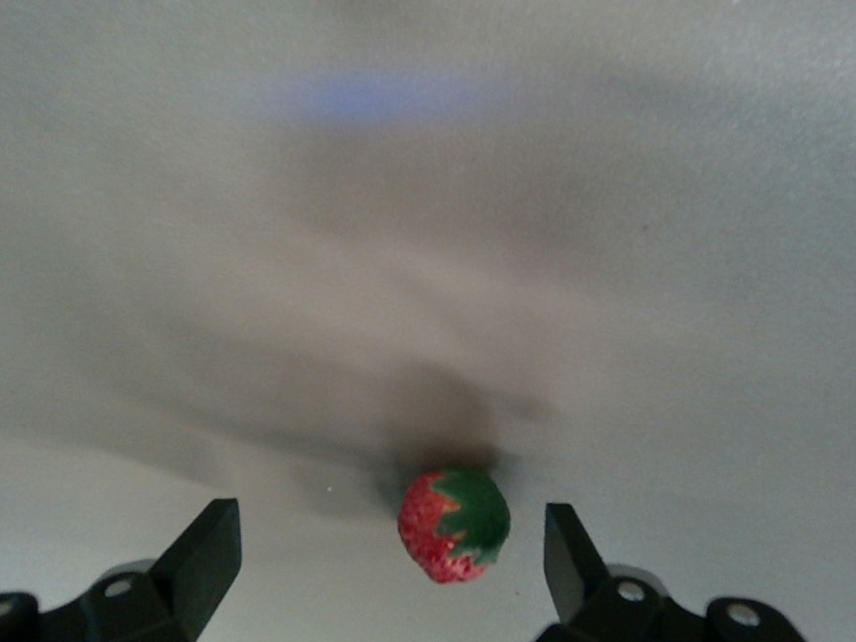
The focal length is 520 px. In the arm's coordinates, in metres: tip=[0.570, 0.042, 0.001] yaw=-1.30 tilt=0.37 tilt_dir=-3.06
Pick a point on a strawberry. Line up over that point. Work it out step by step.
Strawberry: at (452, 518)
Where the gripper would land: (397, 511)
Gap right in the picture ≈ 0.018 m
Gap up in the picture ≈ 0.015 m
Picture right, in the arm's axes = (cos(yaw), sin(yaw)) = (cos(-1.30), sin(-1.30)) = (0.267, -0.964)
Picture up, in the arm's axes = (-sin(yaw), cos(yaw)) = (0.964, 0.267)
Move = gap right · picture right + gap up · picture up = 0.018 · (0.267, -0.964) + 0.015 · (0.964, 0.267) = (0.019, -0.013) m
New position = tip + move = (0.570, 0.042) + (0.019, -0.013) = (0.589, 0.029) m
Distance to move = √(0.019² + (-0.013)²) = 0.023 m
Already lined up (within 0.02 m)? 0.023 ≥ 0.02, so no
